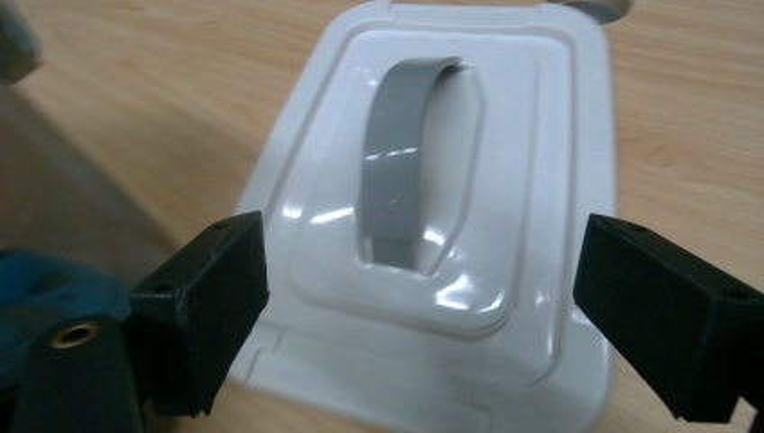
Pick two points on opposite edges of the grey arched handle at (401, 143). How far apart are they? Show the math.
Physical size ≈ 9.2 cm
Edge pixels: (377, 263), (419, 62)
Size in the image = √((419 - 377)² + (263 - 62)²) = 205 px
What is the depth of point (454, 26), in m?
0.239
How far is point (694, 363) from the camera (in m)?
0.066
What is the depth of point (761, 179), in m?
0.174
